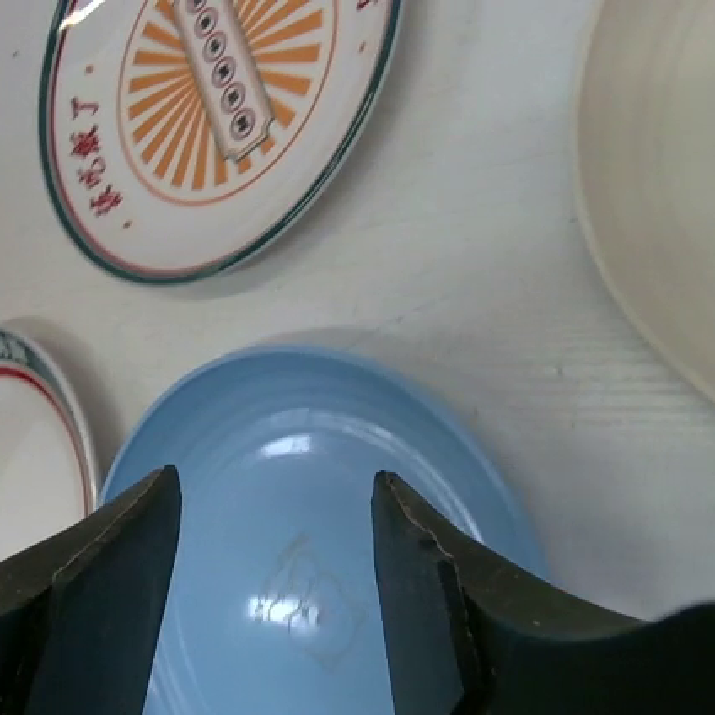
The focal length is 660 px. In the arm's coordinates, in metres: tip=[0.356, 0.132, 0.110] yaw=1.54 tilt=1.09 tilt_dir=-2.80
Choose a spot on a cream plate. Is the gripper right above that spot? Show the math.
Cream plate: pixel (709, 127)
Going straight down, the gripper lands at: (439, 484)
Offset right in the image ≈ 0.084 m
Offset up in the image ≈ 0.102 m
Image right, in the arm's axes = (cos(yaw), sin(yaw)) = (cos(1.54), sin(1.54)) = (0.031, 1.000)
Image up, in the arm's axes = (-sin(yaw), cos(yaw)) = (-1.000, 0.031)
Move = offset right × image right + offset up × image up = 0.084 × (0.031, 1.000) + 0.102 × (-1.000, 0.031) = (-0.099, 0.087) m
New position = tip + move = (0.356, 0.132) + (-0.099, 0.087) = (0.257, 0.219) m
Length of the move = √((-0.099)² + 0.087²) = 0.132 m
Lined up (within 0.02 m)? 0.132 ≥ 0.02, so no
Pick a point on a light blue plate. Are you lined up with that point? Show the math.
Light blue plate: pixel (270, 695)
Going straight down, the gripper lands at: (439, 484)
Offset right in the image ≈ -0.071 m
Offset up in the image ≈ -0.084 m
Image right, in the arm's axes = (cos(yaw), sin(yaw)) = (cos(1.54), sin(1.54)) = (0.031, 1.000)
Image up, in the arm's axes = (-sin(yaw), cos(yaw)) = (-1.000, 0.031)
Move = offset right × image right + offset up × image up = -0.071 × (0.031, 1.000) + (-0.084) × (-1.000, 0.031) = (0.082, -0.074) m
New position = tip + move = (0.356, 0.132) + (0.082, -0.074) = (0.438, 0.058) m
Length of the move = √(0.082² + (-0.074)²) = 0.110 m
Lined up (within 0.02 m)? 0.110 ≥ 0.02, so no
